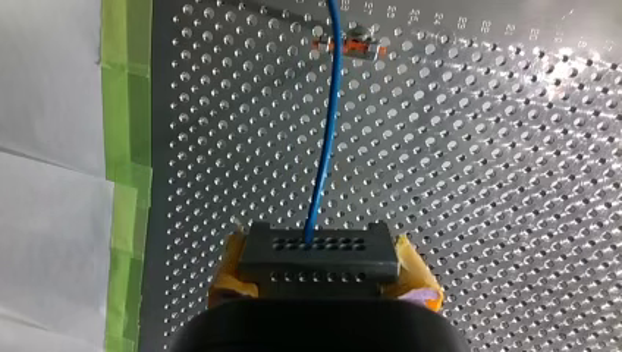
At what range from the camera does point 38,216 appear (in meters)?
0.512

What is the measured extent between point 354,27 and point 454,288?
279 millimetres

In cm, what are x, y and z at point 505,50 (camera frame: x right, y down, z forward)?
(16.3, -11.7, 37.7)

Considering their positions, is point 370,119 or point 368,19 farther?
point 370,119

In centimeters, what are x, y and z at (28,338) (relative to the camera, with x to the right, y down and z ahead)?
(-37.9, 20.0, 59.0)

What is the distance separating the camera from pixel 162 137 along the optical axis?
44.8 centimetres

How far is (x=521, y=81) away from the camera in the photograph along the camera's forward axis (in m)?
0.384

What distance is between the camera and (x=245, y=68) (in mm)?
412

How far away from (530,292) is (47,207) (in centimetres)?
53.2

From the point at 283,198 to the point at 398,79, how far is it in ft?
0.531

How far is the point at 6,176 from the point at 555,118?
22.40 inches

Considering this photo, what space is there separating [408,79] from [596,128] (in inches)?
6.64

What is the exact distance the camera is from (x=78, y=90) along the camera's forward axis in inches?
17.48

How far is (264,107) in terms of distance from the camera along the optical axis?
1.388ft

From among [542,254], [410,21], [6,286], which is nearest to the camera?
[410,21]

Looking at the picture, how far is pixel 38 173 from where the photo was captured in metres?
0.487

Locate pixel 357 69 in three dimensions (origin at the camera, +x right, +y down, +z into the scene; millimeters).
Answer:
(40, -107, 399)

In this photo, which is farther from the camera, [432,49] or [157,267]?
[157,267]

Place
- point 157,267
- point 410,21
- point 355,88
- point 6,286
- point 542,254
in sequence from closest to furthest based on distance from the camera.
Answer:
1. point 410,21
2. point 355,88
3. point 542,254
4. point 157,267
5. point 6,286

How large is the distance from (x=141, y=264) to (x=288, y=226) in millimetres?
182

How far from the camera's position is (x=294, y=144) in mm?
432

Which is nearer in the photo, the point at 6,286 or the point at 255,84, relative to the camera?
the point at 255,84

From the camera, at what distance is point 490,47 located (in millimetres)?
378
